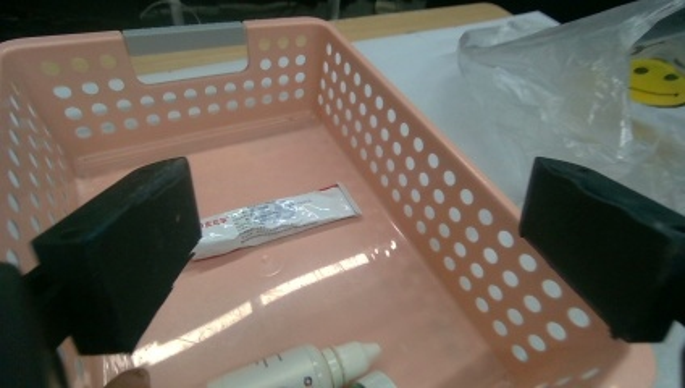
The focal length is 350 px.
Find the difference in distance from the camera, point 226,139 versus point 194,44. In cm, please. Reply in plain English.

by 4.4 centimeters

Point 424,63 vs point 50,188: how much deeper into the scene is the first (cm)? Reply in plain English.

Point 424,63 is farther by 22.7 centimeters.

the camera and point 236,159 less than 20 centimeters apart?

No.

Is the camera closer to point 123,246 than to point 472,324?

Yes.

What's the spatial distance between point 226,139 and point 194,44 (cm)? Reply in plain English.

Just about 7.5 centimeters.

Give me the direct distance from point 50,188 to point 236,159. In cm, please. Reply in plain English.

Best guess: 11.6 centimeters.

